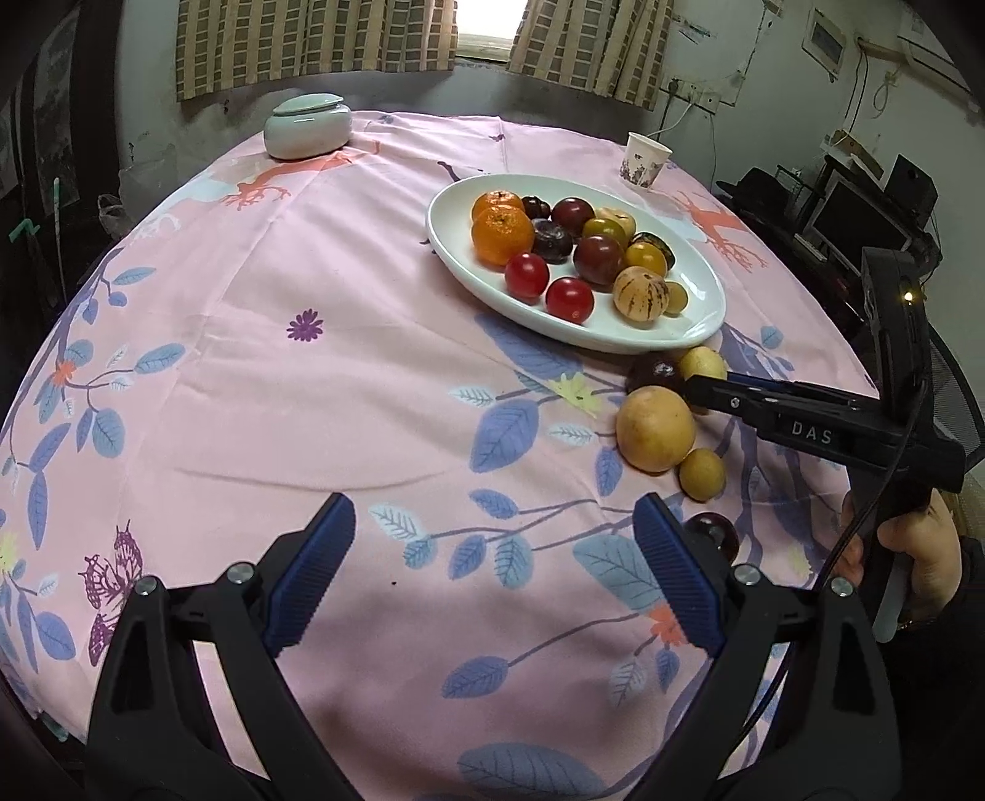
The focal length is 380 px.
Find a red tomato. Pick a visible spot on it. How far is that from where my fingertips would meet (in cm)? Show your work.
Where the fingertips would meet: pixel (492, 490), depth ≈ 13.1 cm
Red tomato: pixel (569, 296), depth ≈ 22.9 cm
Ahead = object depth − fingertip depth = 22.9 − 13.1 = 9.8 cm
Right of the fingertips ≈ 4.8 cm
Down from the fingertips ≈ -9.4 cm
Total distance = √(ahead² + right² + down²) = √(9.8² + 4.8² + (-9.4)²) = 14.4 cm
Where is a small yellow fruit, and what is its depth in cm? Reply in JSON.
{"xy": [702, 471], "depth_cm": 17.0}
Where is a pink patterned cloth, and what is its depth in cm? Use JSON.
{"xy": [275, 345], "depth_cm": 20.4}
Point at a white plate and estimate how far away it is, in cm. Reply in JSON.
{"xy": [456, 212], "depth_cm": 29.5}
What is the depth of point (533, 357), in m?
0.23
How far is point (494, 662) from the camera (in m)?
0.12
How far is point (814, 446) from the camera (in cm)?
13.3
